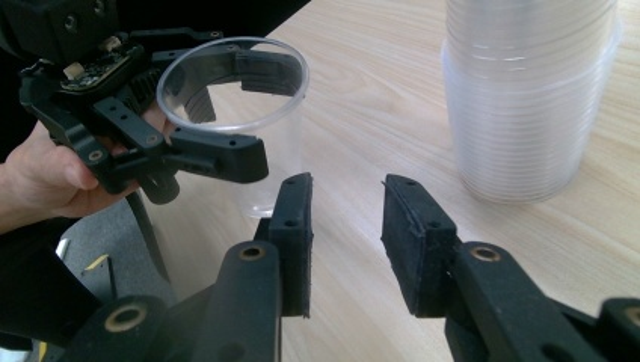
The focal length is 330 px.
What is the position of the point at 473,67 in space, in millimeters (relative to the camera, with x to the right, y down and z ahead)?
(69, -51, 146)

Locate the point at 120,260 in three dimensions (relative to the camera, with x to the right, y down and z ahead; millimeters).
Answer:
(-856, 342, 1399)

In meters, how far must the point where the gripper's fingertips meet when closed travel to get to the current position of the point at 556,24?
0.10

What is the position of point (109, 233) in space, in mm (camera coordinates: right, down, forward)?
(-996, 249, 1546)

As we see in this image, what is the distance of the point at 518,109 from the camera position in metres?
0.15

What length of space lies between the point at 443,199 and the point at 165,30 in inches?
8.25

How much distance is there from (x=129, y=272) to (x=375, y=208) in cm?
140.6

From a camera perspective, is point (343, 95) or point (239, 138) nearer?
point (239, 138)

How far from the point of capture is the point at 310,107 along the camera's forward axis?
1.123 ft

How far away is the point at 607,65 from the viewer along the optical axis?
0.450 ft

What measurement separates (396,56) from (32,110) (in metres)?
0.29

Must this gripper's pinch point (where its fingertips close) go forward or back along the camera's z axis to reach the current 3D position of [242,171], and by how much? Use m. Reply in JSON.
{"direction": "forward", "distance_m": 0.027}

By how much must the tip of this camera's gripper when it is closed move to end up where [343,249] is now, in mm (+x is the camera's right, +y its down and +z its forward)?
(8, 42, 118)

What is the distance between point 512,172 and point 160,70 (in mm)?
205

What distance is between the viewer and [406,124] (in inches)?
10.79

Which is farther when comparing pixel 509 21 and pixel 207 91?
pixel 207 91

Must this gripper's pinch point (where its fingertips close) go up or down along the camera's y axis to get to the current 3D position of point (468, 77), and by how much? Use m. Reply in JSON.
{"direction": "up", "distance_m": 0.054}

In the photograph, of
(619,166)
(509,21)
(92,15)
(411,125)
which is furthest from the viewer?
(411,125)

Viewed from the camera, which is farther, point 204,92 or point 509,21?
point 204,92

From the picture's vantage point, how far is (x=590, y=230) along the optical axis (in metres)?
0.18

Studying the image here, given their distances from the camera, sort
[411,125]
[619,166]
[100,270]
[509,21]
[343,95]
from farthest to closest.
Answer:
[100,270], [343,95], [411,125], [619,166], [509,21]

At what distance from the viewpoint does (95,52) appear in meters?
0.17

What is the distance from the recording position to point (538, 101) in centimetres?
14.0

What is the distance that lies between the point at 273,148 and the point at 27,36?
11.6 cm

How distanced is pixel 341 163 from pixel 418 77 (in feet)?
0.36

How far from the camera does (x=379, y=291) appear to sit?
20.3 cm

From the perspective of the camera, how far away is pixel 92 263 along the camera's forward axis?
1458 mm
